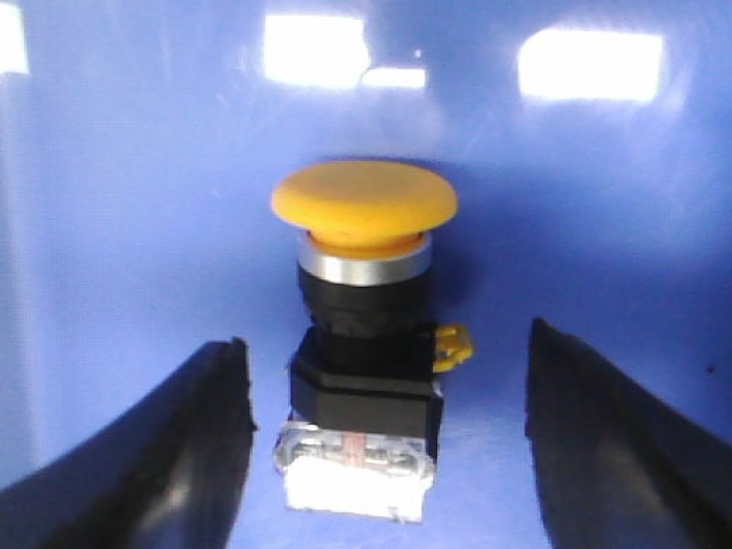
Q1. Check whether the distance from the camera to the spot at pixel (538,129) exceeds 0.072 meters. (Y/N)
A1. Y

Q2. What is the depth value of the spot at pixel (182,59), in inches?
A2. 6.2 inches

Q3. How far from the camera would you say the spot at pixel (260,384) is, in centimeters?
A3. 18.1 centimeters

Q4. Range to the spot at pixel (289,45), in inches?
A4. 6.0 inches

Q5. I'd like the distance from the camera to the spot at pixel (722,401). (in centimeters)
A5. 15.7 centimeters

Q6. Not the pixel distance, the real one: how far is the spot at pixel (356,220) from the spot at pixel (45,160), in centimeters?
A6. 8.4 centimeters

